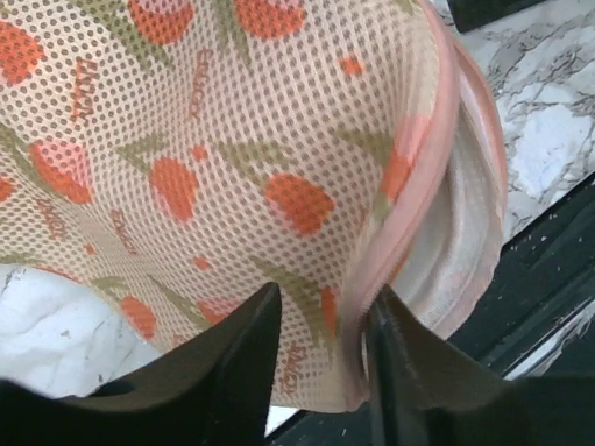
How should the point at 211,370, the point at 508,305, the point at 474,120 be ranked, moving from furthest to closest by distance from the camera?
the point at 508,305, the point at 474,120, the point at 211,370

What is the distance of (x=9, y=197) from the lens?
0.20m

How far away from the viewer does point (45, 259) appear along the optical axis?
0.708 feet

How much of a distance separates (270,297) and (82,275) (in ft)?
0.38

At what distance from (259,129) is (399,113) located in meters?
0.04

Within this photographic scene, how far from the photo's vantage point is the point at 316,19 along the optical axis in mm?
137

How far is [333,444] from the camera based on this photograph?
0.28m

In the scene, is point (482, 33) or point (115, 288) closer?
point (115, 288)

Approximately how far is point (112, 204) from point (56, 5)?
0.07 meters

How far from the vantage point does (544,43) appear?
0.27 meters

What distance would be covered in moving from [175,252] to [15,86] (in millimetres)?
75

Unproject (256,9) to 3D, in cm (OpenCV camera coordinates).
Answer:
(-1.1, -6.0, 14.4)

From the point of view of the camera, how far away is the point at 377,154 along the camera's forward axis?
13.7cm

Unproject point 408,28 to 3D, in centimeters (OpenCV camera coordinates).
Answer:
(2.9, -5.0, 12.9)

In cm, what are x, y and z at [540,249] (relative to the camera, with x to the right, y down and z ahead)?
(14.4, 1.6, 28.5)

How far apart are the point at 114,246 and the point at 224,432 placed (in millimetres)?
129

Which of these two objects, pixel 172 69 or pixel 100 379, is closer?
pixel 172 69

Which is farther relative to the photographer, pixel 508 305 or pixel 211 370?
pixel 508 305

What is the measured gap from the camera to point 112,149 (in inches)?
6.89

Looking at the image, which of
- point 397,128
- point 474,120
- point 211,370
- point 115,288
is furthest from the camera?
point 115,288

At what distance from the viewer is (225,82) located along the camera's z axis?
15.2 cm

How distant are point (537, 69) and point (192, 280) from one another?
0.22m

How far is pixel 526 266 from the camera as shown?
28.4 centimetres
